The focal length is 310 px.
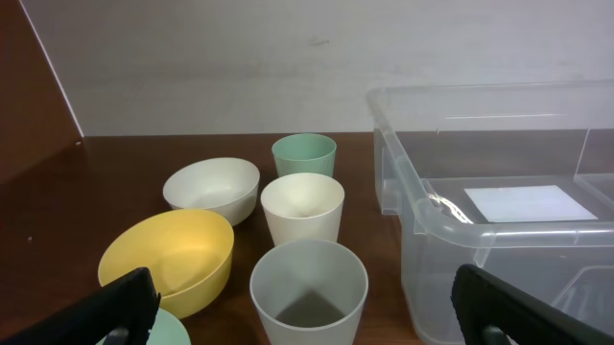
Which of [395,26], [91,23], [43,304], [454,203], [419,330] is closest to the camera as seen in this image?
[419,330]

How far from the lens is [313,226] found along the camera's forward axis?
0.27m

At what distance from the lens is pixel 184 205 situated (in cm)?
40.5

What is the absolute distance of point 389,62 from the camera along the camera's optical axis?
560mm

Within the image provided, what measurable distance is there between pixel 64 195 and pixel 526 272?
58.5 cm

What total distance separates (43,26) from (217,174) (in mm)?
480

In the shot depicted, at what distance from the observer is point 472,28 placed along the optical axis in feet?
1.71

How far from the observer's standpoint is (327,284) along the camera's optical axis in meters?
0.25

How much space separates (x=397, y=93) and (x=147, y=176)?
1.344ft

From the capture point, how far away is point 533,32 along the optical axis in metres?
0.52

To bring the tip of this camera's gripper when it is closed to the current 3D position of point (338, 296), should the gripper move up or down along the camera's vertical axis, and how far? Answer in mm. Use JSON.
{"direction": "down", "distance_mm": 66}

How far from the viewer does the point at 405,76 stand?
569mm

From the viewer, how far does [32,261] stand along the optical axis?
35.5cm

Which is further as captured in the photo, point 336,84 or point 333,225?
point 336,84

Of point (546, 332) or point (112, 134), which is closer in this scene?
point (546, 332)

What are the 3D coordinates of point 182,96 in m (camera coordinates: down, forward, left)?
(-0.154, 0.620, 0.252)

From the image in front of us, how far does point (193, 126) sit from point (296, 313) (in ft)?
1.65

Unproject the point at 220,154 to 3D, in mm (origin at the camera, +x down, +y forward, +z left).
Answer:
(-34, 566, 161)

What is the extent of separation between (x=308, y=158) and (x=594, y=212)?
355mm

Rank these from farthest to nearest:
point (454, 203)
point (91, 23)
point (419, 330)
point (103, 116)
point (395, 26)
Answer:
point (103, 116)
point (91, 23)
point (395, 26)
point (454, 203)
point (419, 330)

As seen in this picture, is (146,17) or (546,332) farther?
(146,17)

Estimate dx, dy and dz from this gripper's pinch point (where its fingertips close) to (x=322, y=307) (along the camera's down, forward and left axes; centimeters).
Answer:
(7.9, 16.6, -1.3)

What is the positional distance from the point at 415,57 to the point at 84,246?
576 mm

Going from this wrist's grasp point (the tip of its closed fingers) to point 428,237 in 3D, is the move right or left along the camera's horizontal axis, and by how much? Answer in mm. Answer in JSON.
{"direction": "right", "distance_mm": 80}

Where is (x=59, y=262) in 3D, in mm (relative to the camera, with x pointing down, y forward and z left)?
(101, 351, 284)

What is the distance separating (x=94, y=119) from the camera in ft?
2.17

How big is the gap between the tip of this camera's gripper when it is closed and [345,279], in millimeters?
149
